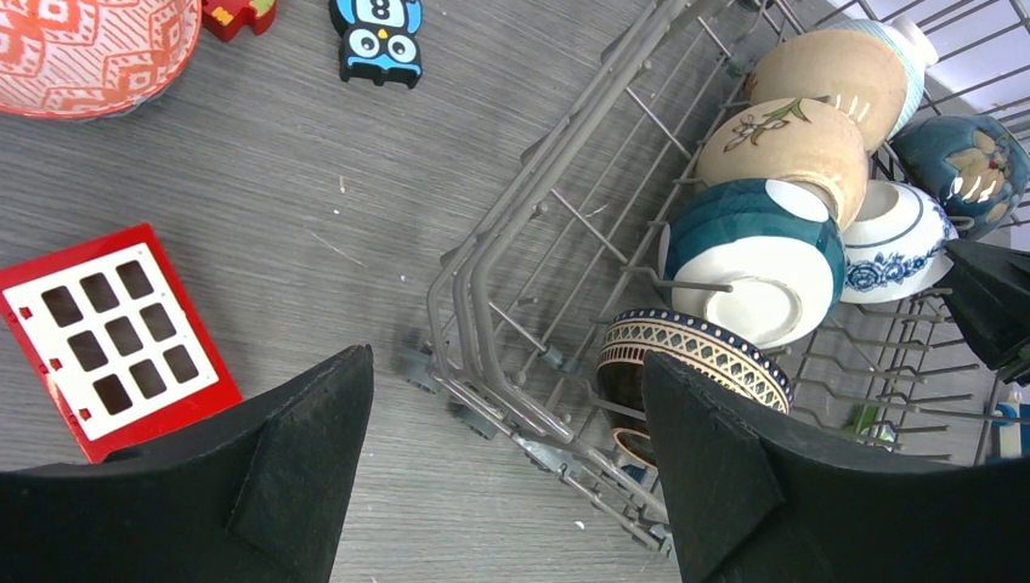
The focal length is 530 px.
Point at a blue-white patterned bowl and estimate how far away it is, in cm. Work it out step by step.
Pixel: (899, 233)
Edges: (898, 299), (901, 183)
Size in pixels = √((901 − 898)² + (299 − 183)²) = 116 px
Physical size ≈ 8.9 cm
Depth = focal length × physical size / size in pixels = 530 × 8.9 / 116 = 40.7 cm
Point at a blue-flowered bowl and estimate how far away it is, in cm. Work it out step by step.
Pixel: (963, 157)
Edges: (928, 119), (1010, 212)
Size in pixels = √((1010 − 928)² + (212 − 119)²) = 124 px
Physical size ≈ 10.0 cm
Depth = focal length × physical size / size in pixels = 530 × 10.0 / 124 = 42.7 cm
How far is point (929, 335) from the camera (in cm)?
57.9
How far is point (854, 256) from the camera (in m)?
0.405
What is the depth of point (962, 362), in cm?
62.4
